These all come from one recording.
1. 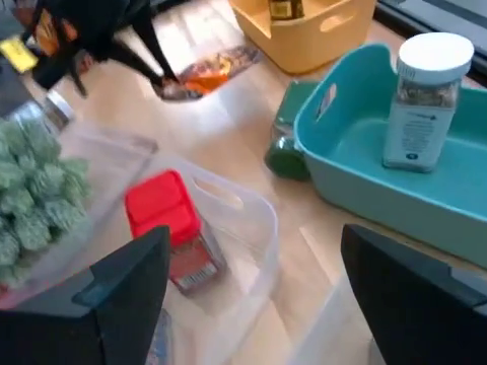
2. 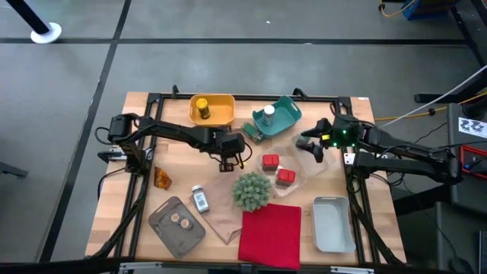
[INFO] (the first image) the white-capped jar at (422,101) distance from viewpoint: 9.5 inches
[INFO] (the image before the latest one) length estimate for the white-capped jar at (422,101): 4.4 inches
